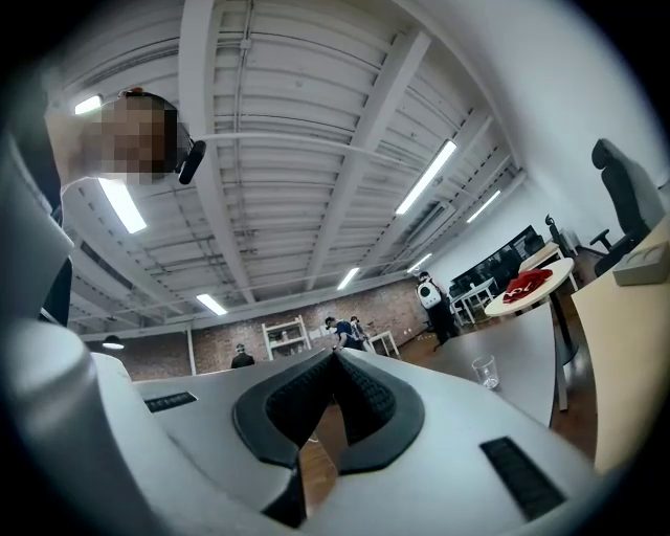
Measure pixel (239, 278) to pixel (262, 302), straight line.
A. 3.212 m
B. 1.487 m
B.
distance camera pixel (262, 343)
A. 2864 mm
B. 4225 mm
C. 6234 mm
B.
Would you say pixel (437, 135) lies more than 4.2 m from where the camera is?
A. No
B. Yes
A.
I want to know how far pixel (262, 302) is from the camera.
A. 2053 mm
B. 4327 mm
B.
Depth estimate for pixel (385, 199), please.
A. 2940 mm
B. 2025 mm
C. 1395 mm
A.
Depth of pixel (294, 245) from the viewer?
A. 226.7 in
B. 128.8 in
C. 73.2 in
B.
